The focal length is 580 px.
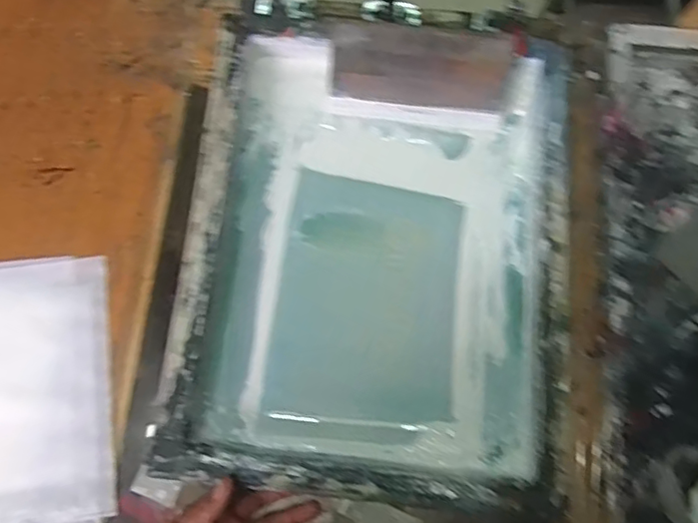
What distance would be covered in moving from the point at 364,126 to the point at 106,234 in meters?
0.293

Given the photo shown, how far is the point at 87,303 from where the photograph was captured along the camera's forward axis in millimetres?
586

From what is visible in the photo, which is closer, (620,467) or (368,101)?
(620,467)

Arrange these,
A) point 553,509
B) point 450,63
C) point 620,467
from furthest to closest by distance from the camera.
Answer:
1. point 450,63
2. point 620,467
3. point 553,509

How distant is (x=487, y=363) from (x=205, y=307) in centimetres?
26.7

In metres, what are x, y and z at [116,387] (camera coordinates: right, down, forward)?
(-0.226, 0.124, 0.573)

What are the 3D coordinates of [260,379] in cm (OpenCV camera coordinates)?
(-8.2, 11.1, 54.2)

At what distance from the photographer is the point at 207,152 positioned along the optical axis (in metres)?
0.568

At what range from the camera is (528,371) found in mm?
531

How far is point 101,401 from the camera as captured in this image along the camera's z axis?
568 mm

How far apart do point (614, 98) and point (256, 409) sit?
0.497 metres

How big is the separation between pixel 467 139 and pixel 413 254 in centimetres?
14.1

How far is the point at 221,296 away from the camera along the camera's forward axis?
0.564 meters

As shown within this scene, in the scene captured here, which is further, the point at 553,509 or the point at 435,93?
the point at 435,93

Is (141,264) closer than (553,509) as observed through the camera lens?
No

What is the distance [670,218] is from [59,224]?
0.632 m

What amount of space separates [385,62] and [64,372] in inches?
17.45

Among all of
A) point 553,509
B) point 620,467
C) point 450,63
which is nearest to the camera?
point 553,509

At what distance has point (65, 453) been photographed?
55.3cm

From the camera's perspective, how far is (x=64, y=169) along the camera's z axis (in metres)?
0.626

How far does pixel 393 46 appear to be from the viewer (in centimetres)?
58.0

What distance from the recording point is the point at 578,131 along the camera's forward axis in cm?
60.7

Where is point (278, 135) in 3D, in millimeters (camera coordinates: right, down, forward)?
(-73, -133, 611)
